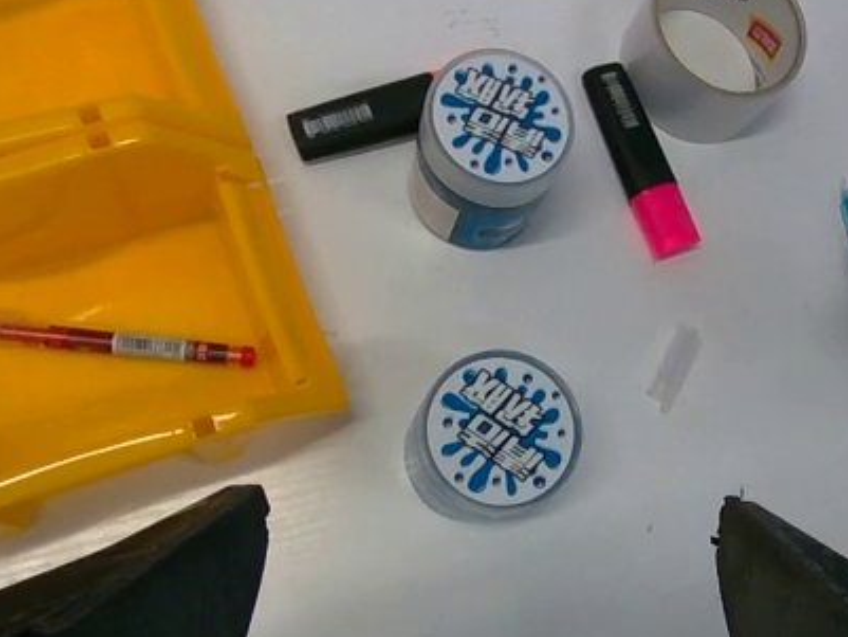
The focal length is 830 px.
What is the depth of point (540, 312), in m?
0.407
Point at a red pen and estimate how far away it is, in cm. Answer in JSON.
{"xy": [108, 341], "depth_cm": 35.0}
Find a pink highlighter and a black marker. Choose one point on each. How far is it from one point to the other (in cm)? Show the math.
Pink highlighter: at (637, 159), depth ~ 41.7 cm
Black marker: at (358, 115), depth ~ 38.9 cm
Gap across the image ~ 13.5 cm
Depth gap = 41.7 - 38.9 = 2.8 cm
Total distance = sqrt(gap across the image**2 + depth gap**2) = sqrt(13.5**2 + 2.8**2) = 13.8 cm
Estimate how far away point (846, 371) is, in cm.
44.1
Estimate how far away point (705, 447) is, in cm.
41.4
